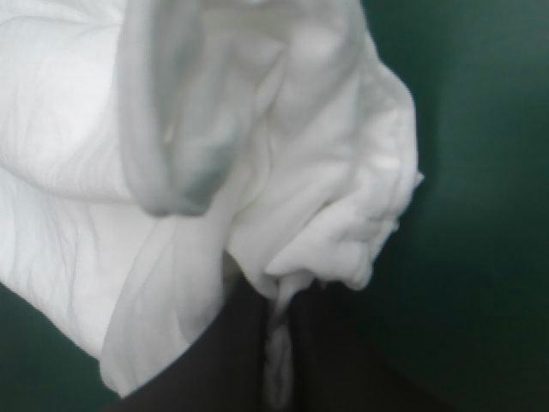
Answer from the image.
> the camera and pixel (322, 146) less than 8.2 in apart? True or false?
true
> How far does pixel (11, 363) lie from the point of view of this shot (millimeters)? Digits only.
236
